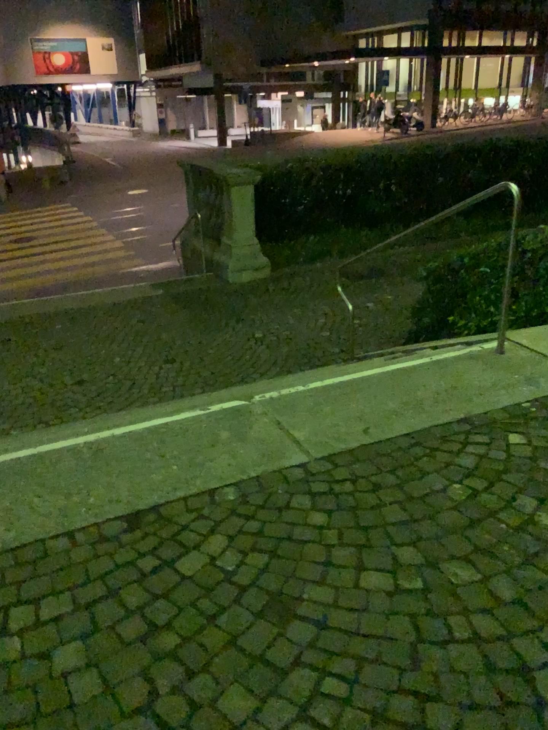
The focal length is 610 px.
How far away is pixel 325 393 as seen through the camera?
3.19 meters

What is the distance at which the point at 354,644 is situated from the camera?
1722 millimetres

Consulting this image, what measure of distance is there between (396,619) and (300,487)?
0.74 meters

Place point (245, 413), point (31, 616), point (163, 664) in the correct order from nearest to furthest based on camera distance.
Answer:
point (163, 664) < point (31, 616) < point (245, 413)

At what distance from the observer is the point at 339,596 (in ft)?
6.21

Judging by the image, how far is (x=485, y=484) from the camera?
7.86 ft

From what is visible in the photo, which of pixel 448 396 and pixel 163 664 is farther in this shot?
pixel 448 396

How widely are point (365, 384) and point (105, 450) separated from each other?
1395mm

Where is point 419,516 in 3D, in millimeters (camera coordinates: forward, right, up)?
(2240, 541, -587)

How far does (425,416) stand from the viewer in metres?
2.93

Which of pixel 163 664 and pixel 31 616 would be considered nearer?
pixel 163 664

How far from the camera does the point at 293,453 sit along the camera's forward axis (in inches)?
105

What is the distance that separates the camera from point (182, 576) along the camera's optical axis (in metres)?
1.99

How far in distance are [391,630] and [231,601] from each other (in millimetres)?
488

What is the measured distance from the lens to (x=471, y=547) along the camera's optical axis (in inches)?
81.7

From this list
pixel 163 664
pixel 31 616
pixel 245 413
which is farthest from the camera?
pixel 245 413

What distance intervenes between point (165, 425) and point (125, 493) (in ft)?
1.83

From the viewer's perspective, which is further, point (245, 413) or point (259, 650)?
point (245, 413)

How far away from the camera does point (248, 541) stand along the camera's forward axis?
7.04 ft

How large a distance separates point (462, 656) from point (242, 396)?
1.79m

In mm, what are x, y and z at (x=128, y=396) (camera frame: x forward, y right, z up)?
(4926, -1170, -319)

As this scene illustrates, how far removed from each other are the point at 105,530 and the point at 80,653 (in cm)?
56

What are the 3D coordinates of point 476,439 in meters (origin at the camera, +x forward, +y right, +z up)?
(2.72, 0.91, -0.37)
